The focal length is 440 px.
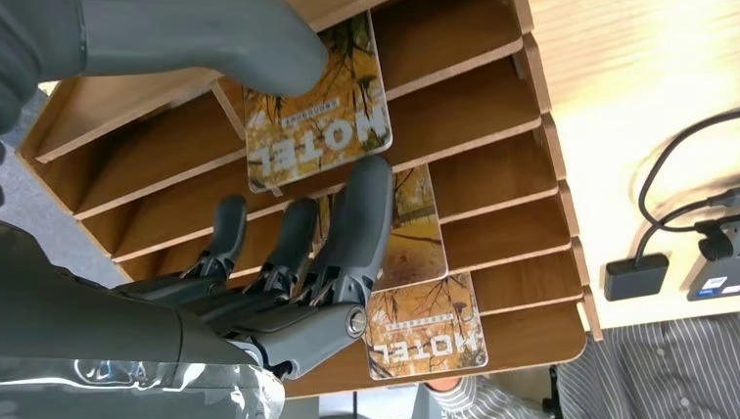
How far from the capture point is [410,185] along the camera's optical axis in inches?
6.45

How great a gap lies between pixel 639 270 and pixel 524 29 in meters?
0.329

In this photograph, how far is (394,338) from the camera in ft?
0.616

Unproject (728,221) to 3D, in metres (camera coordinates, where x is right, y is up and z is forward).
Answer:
(0.261, -0.009, 0.323)

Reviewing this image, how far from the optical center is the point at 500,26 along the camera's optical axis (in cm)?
13.1

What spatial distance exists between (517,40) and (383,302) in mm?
116

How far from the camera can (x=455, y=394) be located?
20.95 inches

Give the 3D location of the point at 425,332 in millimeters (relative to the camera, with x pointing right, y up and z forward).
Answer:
(23, -52, 185)

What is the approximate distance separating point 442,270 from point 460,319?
0.041m

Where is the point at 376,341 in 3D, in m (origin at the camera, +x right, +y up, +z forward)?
(0.003, -0.057, 0.189)

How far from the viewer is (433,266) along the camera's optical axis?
0.154 metres

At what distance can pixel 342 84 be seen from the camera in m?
0.135

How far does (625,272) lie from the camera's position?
0.378 metres

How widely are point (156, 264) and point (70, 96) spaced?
3.30 inches

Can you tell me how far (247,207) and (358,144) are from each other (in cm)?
6.3

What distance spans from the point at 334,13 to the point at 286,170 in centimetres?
4.9

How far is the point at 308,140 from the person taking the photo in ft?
0.446

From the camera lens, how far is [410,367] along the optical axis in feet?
0.602
